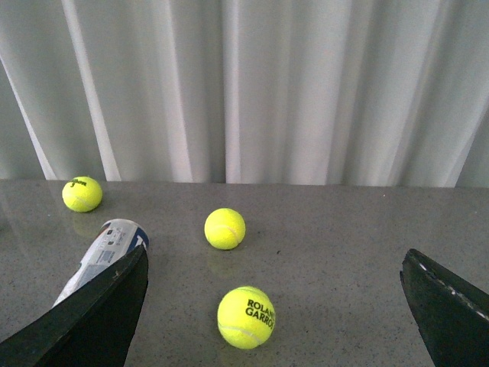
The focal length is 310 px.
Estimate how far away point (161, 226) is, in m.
0.565
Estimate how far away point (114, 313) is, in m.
0.079
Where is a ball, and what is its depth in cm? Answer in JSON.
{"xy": [245, 311], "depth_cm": 33.6}
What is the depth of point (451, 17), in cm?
54.8
